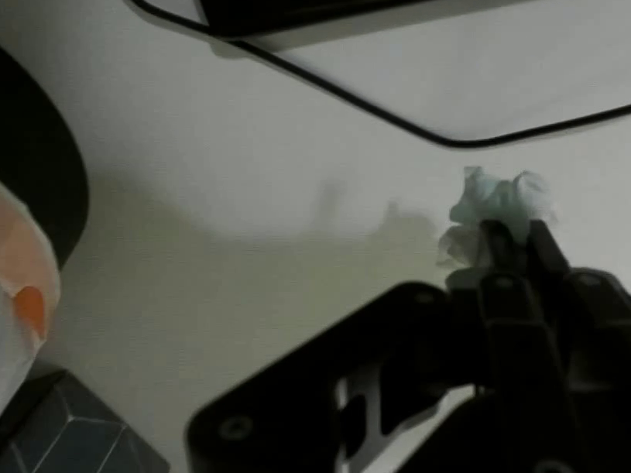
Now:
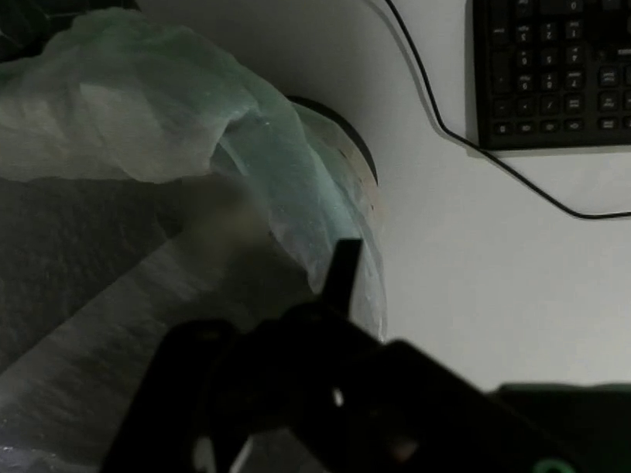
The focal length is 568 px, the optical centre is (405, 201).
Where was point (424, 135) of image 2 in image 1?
[116, 24]
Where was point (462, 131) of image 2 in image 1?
[187, 6]
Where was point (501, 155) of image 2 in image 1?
[274, 45]
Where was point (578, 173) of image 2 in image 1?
[436, 62]
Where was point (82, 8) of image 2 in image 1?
out of view
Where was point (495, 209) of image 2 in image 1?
[300, 153]
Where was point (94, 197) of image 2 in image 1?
out of view
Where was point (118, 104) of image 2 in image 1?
out of view
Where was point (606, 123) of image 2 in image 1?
out of view
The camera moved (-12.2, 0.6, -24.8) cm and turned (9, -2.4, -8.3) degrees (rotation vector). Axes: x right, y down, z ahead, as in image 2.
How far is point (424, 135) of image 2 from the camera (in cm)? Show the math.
Match in image 1: (116, 24)
Lens distortion: small
Corrected for the turn = (116, 24) rotated by (-9, 2.4, 8.3) degrees = (176, 85)
Parallax in x = 176 - 424 = -248 px
Pixels from centre = 176 - 405 = -229 px
Depth = (focal length * move right - pixels from centre * move ahead) / parallax = (568 * (-12.2) - (-229) * (-24.8)) / (-248) = (-6929.6 - 5679.2) / (-248) = -12608.8 / (-248) = 50.8 cm
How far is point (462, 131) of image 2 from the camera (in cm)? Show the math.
Match in image 1: (187, 6)
Lens distortion: small
Corrected for the turn = (187, 6) rotated by (-9, 2.4, 8.3) degrees = (245, 77)
Parallax in x = 245 - 462 = -217 px
Pixels from centre = 245 - 405 = -160 px
Depth = (focal length * move right - pixels from centre * move ahead) / parallax = (568 * (-12.2) - (-160) * (-24.8)) / (-217) = (-6929.6 - 3968) / (-217) = -10897.6 / (-217) = 50.2 cm
